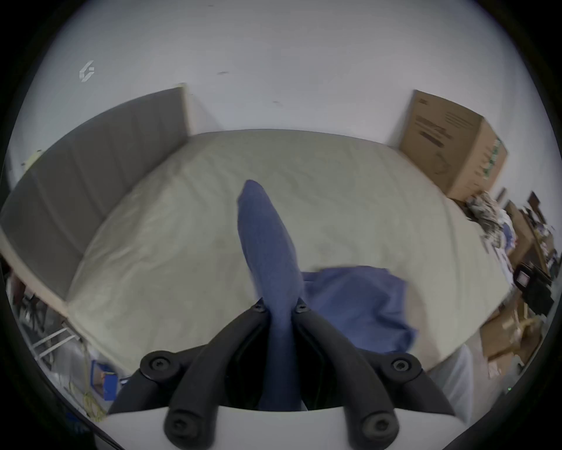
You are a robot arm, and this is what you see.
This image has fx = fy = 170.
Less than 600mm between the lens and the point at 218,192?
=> yes
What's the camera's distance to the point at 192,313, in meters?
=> around 0.23m
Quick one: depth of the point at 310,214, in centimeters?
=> around 40cm
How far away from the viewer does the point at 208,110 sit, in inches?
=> around 32in
